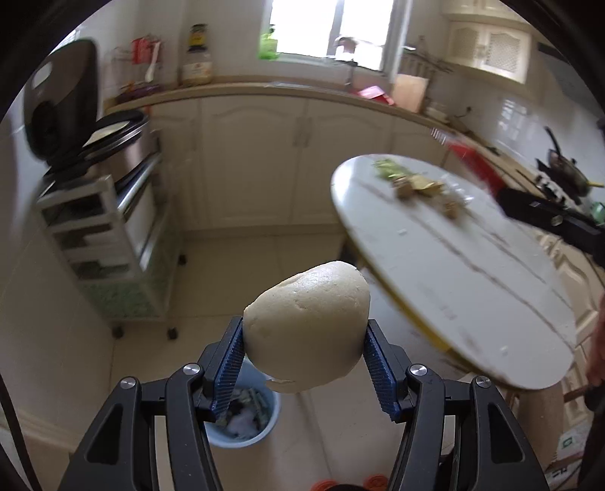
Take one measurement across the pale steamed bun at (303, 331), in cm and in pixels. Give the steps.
Real size ~ 6.7 cm
Edges: (247, 355), (369, 305)
Size in pixels = sqrt((369 - 247)**2 + (355 - 305)**2) = 132 px
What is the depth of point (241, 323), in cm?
11.9
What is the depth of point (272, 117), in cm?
84.0
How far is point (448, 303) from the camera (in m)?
0.241
